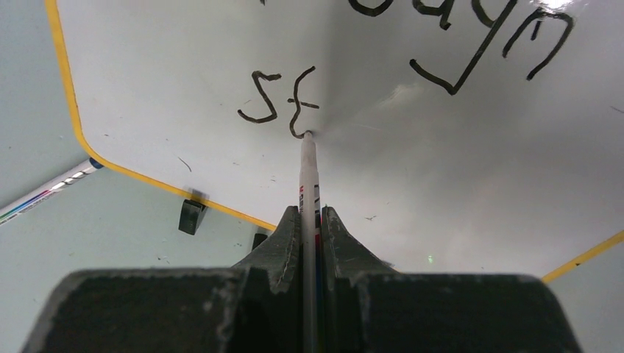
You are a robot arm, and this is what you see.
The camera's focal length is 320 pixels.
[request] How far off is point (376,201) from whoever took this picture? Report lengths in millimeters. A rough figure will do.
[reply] roughly 208 mm
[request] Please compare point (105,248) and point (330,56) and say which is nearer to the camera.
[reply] point (330,56)
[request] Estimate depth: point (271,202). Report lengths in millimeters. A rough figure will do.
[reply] roughly 227 mm
